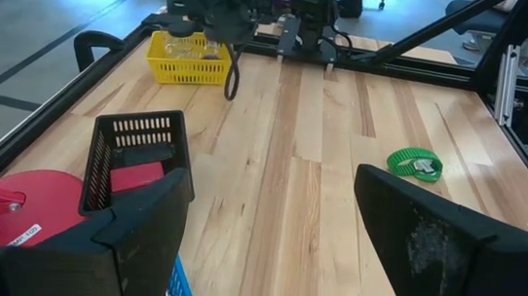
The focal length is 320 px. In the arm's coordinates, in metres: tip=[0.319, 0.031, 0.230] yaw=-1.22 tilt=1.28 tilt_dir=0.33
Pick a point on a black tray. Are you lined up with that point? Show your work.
Black tray: pixel (133, 160)
Where the gripper would land if lowered vertically: below the picture
Error right in the picture ≈ -0.146 m
Error up in the picture ≈ 0.227 m
Picture right, in the arm's axes = (cos(yaw), sin(yaw)) = (cos(-1.22), sin(-1.22)) = (0.344, -0.939)
Picture up, in the arm's axes = (-sin(yaw), cos(yaw)) = (0.939, 0.344)
Move = error right × picture right + error up × picture up = -0.146 × (0.344, -0.939) + 0.227 × (0.939, 0.344) = (0.163, 0.215) m
Target = tip + move = (0.319, 0.031) + (0.163, 0.215) = (0.482, 0.246) m
Length of the move = √(0.163² + 0.215²) = 0.270 m
Lined up (within 0.02 m)? 0.270 ≥ 0.02, so no
